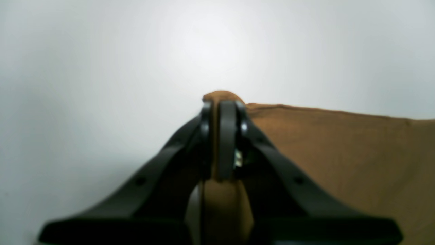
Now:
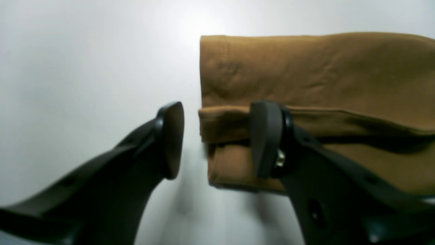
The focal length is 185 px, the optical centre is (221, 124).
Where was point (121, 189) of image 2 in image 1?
on the gripper
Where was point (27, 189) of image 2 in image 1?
out of view
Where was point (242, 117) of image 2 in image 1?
moved
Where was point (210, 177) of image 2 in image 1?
out of view
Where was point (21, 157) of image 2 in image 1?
out of view
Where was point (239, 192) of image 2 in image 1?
out of view
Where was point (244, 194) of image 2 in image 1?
out of view
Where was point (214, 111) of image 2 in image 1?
moved
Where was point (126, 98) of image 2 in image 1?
out of view
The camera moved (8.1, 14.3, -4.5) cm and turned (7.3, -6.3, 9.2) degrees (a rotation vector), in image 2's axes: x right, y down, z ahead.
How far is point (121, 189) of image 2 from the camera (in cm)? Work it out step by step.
In image 1: it moves with the camera, so can't triangulate
Depth ≈ 6.8 cm
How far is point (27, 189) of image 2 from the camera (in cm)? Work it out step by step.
In image 1: out of view, so can't triangulate
Depth ≈ 16.0 cm
